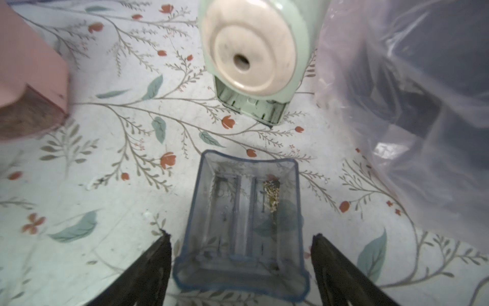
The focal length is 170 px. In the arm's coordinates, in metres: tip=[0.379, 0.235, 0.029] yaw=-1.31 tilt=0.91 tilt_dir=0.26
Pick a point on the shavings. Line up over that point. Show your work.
Shavings: pixel (272, 193)
Where the gripper would land: (243, 246)
Error right in the image: about 0.021 m
Error up in the image: about 0.032 m
Image right, in the arm's axes = (cos(yaw), sin(yaw)) = (cos(-1.31), sin(-1.31)) = (0.258, -0.966)
Image up, in the arm's axes = (-sin(yaw), cos(yaw)) = (0.966, 0.258)
Move = error right * image right + error up * image up = 0.021 * (0.258, -0.966) + 0.032 * (0.966, 0.258) = (0.036, -0.012) m
Target = tip + move = (0.379, 0.235) + (0.036, -0.012) = (0.415, 0.223) m
Distance to move = sqrt(0.036^2 + (-0.012)^2) = 0.038 m
Lined up before the move (within 0.02 m)? 0.038 >= 0.02, so no
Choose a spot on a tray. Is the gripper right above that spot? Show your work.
Tray: pixel (242, 222)
Where the gripper would land: (243, 246)
Error right in the image: about -0.001 m
Error up in the image: about 0.014 m
Image right, in the arm's axes = (cos(yaw), sin(yaw)) = (cos(-1.31), sin(-1.31)) = (0.258, -0.966)
Image up, in the arm's axes = (-sin(yaw), cos(yaw)) = (0.966, 0.258)
Move = error right * image right + error up * image up = -0.001 * (0.258, -0.966) + 0.014 * (0.966, 0.258) = (0.013, 0.005) m
Target = tip + move = (0.379, 0.235) + (0.013, 0.005) = (0.392, 0.240) m
Distance to move = sqrt(0.013^2 + 0.005^2) = 0.014 m
Lined up (within 0.02 m)? 0.014 < 0.02, so yes
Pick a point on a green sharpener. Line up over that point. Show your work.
Green sharpener: pixel (251, 53)
Where the gripper would land: (243, 246)
Error right in the image: about 0.002 m
Error up in the image: about 0.074 m
Image right, in the arm's axes = (cos(yaw), sin(yaw)) = (cos(-1.31), sin(-1.31)) = (0.258, -0.966)
Image up, in the arm's axes = (-sin(yaw), cos(yaw)) = (0.966, 0.258)
Move = error right * image right + error up * image up = 0.002 * (0.258, -0.966) + 0.074 * (0.966, 0.258) = (0.072, 0.017) m
Target = tip + move = (0.379, 0.235) + (0.072, 0.017) = (0.451, 0.252) m
Distance to move = sqrt(0.072^2 + 0.017^2) = 0.074 m
Lined up before the move (within 0.02 m)? 0.074 >= 0.02, so no
